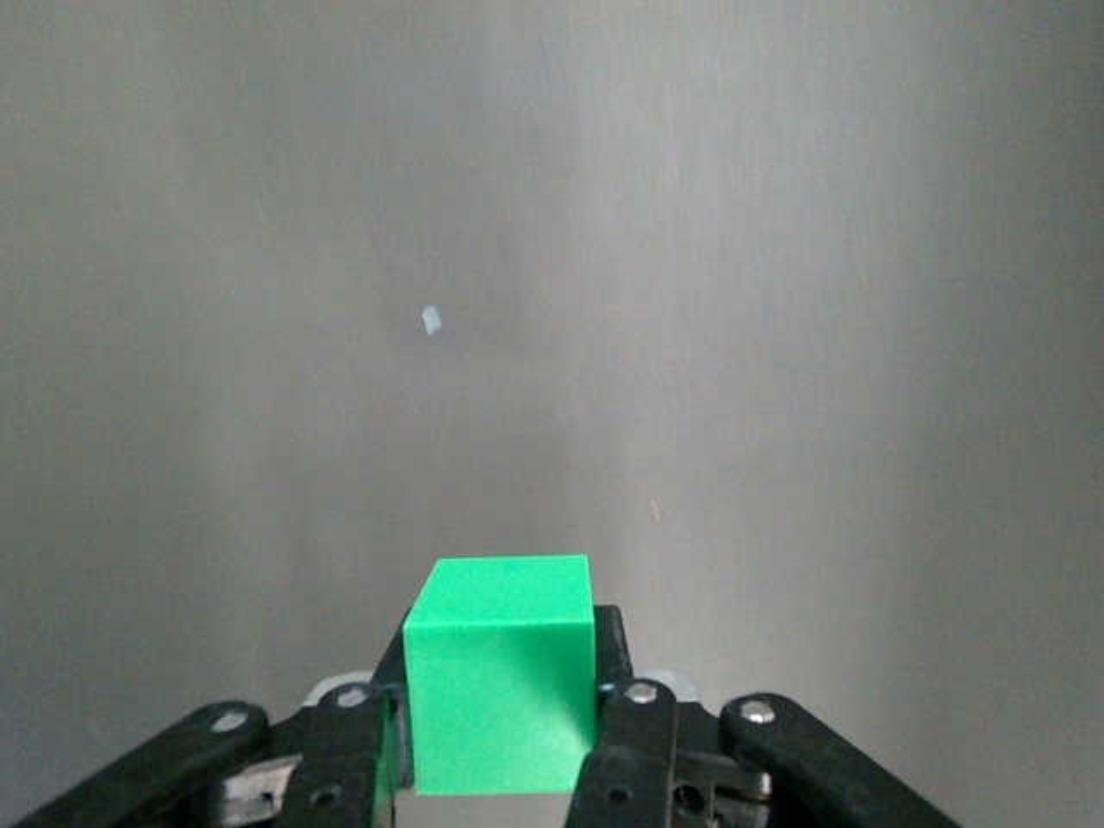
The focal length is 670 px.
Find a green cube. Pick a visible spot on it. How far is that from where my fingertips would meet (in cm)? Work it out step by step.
Where the fingertips would meet: at (515, 674), depth: about 16.4 cm
Green cube: at (501, 628), depth: about 12.0 cm
Ahead = object depth - fingertip depth = 12.0 - 16.4 = -4.4 cm
Right of the fingertips: about 0.0 cm
Down from the fingertips: about -2.5 cm
Distance = sqrt(ahead^2 + right^2 + down^2) = sqrt((-4.4)^2 + 0.0^2 + (-2.5)^2) = 5.1 cm
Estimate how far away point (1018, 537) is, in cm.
26.4
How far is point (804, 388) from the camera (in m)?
0.255
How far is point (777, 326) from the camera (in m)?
0.251
